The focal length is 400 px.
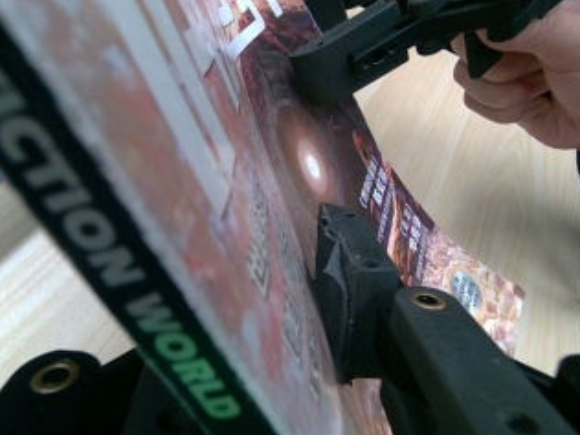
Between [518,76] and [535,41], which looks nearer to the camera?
[535,41]

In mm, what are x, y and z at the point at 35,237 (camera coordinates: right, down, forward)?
(-126, 10, 187)

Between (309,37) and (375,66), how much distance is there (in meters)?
0.041

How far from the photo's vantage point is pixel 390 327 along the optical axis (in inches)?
3.00

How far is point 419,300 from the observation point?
0.256 feet

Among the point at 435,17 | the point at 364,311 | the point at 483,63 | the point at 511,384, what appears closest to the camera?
the point at 511,384

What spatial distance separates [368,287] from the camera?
80 millimetres

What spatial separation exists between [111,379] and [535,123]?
9.38 inches

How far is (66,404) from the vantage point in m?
0.053

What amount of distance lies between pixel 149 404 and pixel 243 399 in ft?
0.071

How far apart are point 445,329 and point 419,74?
377 millimetres

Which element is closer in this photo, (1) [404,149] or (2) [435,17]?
(2) [435,17]

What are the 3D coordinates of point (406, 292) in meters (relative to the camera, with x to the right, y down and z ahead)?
(0.022, 0.015, 0.079)

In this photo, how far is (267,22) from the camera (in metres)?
0.155

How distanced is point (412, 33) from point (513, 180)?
0.239 metres

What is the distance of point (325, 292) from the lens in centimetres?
8.9

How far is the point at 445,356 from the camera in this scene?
2.37 inches

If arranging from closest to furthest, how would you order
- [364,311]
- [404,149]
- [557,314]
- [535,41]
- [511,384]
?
[511,384] < [364,311] < [535,41] < [557,314] < [404,149]

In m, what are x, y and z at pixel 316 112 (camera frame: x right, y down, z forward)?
(0.011, -0.043, 0.166)

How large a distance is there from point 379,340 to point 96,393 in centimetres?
5.3

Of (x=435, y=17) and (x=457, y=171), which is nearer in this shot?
(x=435, y=17)

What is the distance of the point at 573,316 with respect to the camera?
0.267 meters

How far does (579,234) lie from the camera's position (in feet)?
1.047
